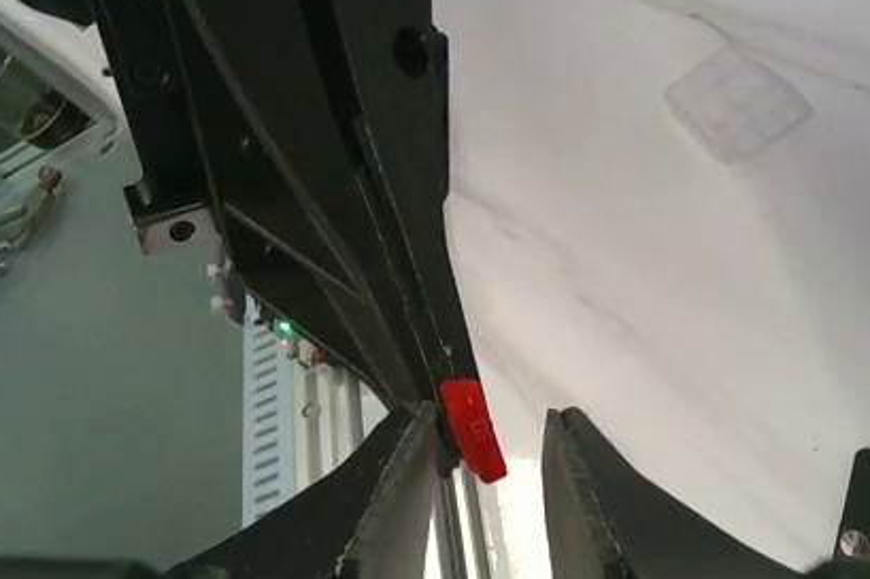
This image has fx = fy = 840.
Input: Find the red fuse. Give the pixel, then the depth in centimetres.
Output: (471, 428), 15.2 cm
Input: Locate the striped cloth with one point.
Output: I can't find the striped cloth in this picture.
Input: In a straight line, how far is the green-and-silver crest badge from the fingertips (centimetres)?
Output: I can't answer that: there isn't a green-and-silver crest badge in the photo.
